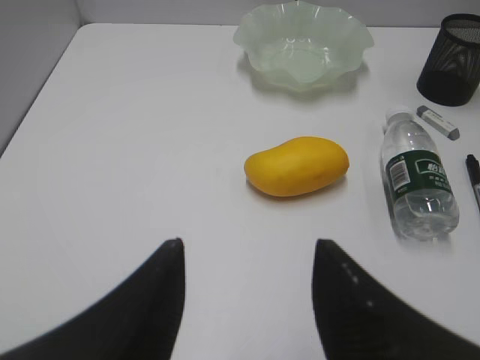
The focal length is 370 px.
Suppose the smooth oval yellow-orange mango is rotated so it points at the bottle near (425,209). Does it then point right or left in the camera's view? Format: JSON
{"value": "right"}

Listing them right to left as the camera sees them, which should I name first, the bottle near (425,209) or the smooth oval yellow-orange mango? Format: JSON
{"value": "the bottle"}

